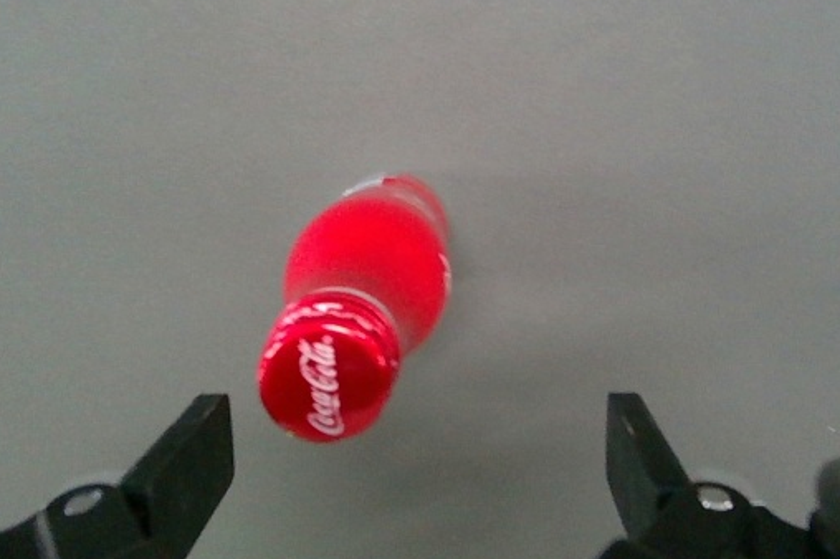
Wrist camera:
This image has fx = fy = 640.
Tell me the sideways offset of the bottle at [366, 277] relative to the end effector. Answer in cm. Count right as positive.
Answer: -1.1
